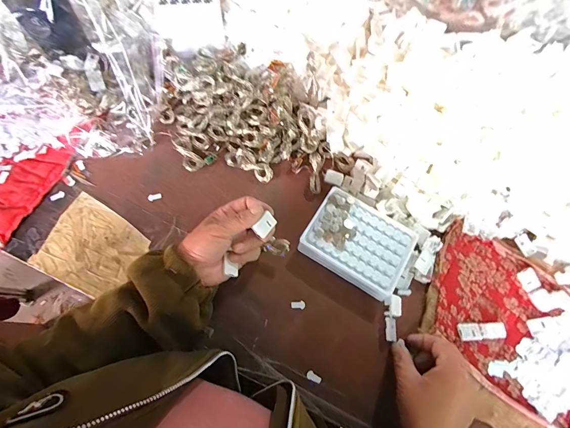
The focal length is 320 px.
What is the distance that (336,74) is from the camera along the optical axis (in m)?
0.471

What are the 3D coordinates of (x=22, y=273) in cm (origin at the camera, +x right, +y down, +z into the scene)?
(-85.2, 19.2, 102.8)

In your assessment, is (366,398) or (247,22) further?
(247,22)

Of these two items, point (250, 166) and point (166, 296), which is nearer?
point (166, 296)

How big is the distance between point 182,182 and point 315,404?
0.335 m

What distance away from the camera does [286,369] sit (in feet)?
1.230

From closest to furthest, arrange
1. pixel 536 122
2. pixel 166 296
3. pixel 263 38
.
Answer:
1. pixel 166 296
2. pixel 536 122
3. pixel 263 38

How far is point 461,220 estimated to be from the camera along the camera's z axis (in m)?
0.441

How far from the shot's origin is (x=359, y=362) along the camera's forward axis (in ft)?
1.259

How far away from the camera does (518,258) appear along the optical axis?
1.416 ft

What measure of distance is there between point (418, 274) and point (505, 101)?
0.833 ft

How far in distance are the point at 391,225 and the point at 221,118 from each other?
0.293 m

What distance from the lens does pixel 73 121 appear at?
1.476 feet

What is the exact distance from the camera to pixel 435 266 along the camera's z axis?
424 millimetres

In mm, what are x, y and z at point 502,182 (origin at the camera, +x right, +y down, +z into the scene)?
(303, -44, 440)

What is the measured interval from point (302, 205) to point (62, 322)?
0.312 metres

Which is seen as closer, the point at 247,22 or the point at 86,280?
the point at 86,280

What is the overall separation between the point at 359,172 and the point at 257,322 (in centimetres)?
25.2

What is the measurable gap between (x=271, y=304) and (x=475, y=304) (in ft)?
0.872

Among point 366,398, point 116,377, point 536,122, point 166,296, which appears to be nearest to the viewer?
point 116,377

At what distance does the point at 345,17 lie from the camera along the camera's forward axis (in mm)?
475

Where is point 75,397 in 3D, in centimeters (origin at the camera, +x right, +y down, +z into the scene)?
(-16.0, 14.0, 24.2)

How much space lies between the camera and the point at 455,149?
0.435m
